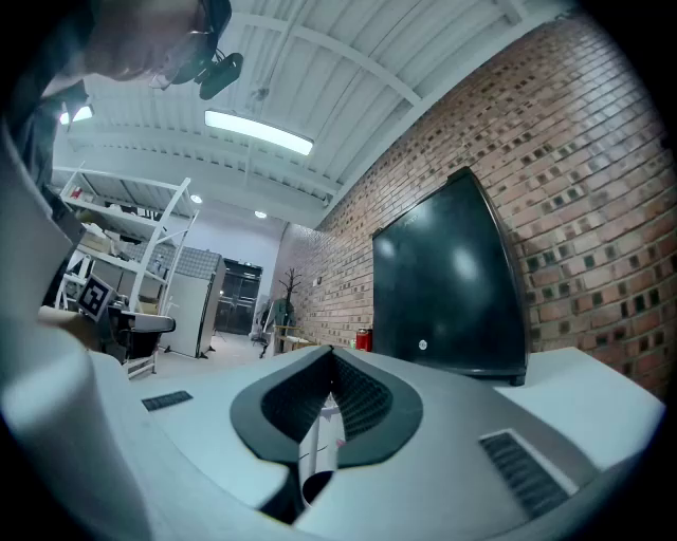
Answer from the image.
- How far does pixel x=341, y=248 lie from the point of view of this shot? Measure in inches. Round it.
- Roughly 66 inches.
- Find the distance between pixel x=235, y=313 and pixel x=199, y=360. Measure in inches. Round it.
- Roughly 149 inches.
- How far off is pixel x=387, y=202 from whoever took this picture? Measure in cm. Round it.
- Roughly 117 centimeters.
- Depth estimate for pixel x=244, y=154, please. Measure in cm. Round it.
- Roughly 160 centimeters.
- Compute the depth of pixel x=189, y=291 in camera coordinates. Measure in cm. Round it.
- Roughly 207 centimeters.
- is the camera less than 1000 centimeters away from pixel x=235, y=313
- Yes.
